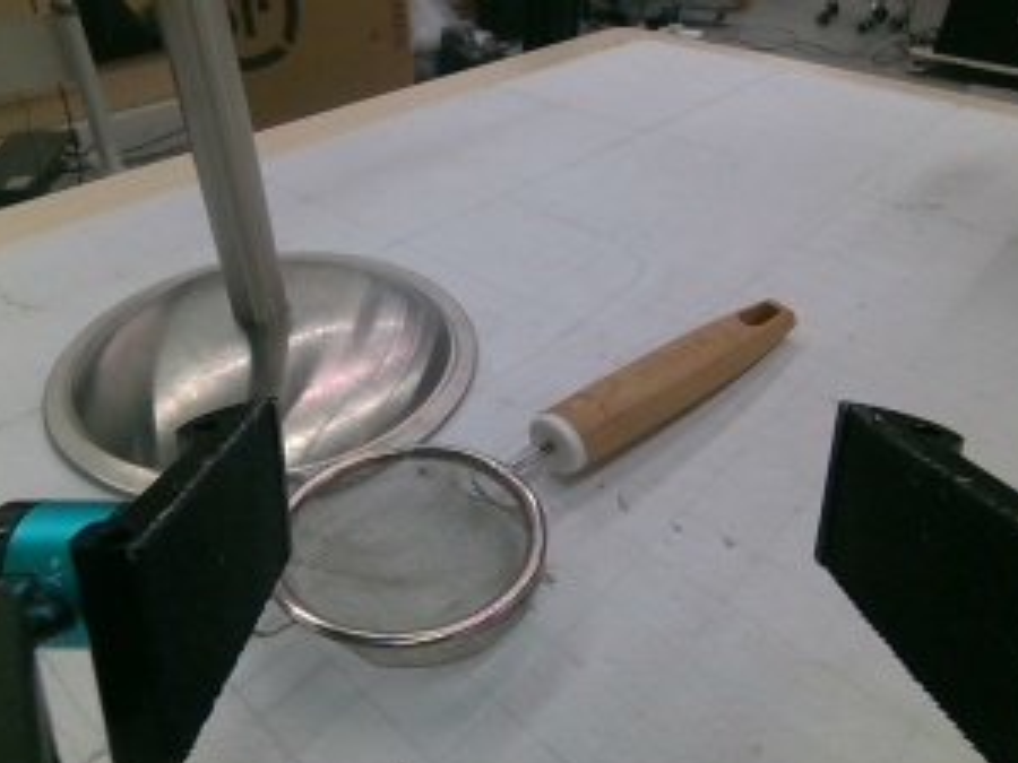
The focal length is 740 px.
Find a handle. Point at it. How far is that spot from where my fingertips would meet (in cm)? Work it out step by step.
Where the fingertips would meet: at (545, 455), depth ≈ 11.4 cm
Handle: at (629, 401), depth ≈ 22.3 cm
Ahead = object depth − fingertip depth = 22.3 − 11.4 = 10.9 cm
Right of the fingertips ≈ 3.5 cm
Down from the fingertips ≈ -0.9 cm
Total distance = √(ahead² + right² + down²) = √(10.9² + 3.5² + (-0.9)²) = 11.5 cm
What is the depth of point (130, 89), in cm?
236.3
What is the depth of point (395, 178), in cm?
39.1
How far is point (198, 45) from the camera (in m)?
0.199
